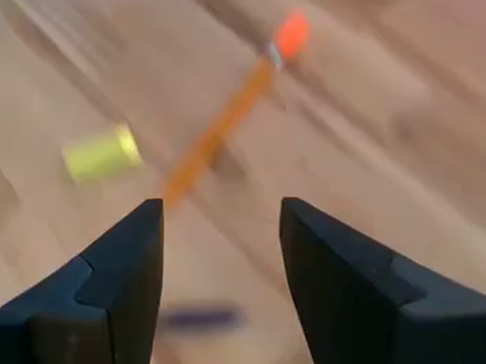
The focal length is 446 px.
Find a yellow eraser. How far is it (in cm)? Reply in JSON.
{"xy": [103, 151], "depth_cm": 29.0}
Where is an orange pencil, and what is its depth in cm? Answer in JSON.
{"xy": [217, 129], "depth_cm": 26.8}
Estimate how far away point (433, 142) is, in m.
0.232
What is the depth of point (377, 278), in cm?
6.6
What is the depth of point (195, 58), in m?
0.281
